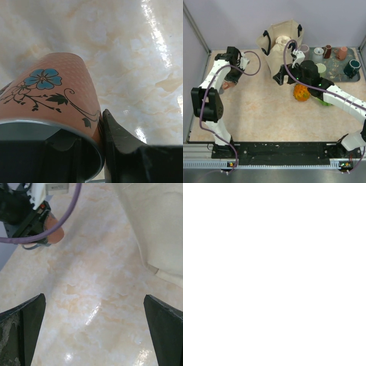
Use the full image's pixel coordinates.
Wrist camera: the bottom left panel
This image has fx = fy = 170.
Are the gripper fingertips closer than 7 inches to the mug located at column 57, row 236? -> No
